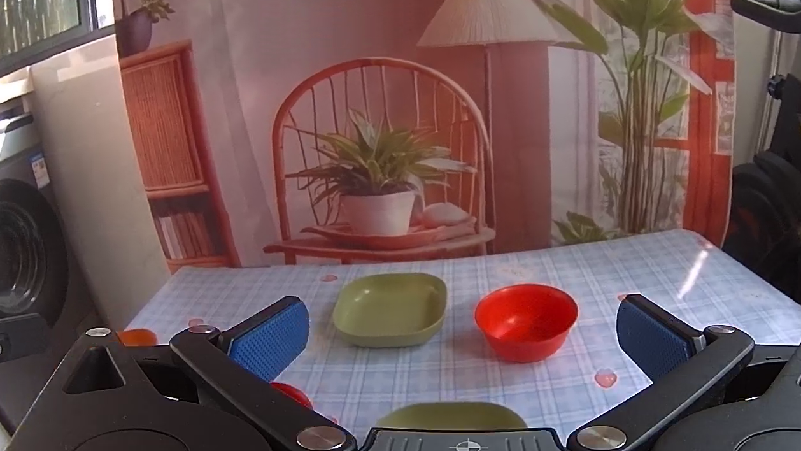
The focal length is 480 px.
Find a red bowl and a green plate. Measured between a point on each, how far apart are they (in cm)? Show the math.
Red bowl: at (524, 321), depth: about 57.5 cm
Green plate: at (380, 309), depth: about 63.9 cm
Offset in the image plane: about 19.1 cm
Depth offset = 63.9 - 57.5 = 6.4 cm
Straight-line distance = sqrt(offset in the image plane^2 + depth offset^2) = sqrt(19.1^2 + 6.4^2) = 20.1 cm
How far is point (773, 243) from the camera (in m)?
0.871
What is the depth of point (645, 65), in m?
0.827
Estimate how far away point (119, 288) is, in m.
1.328
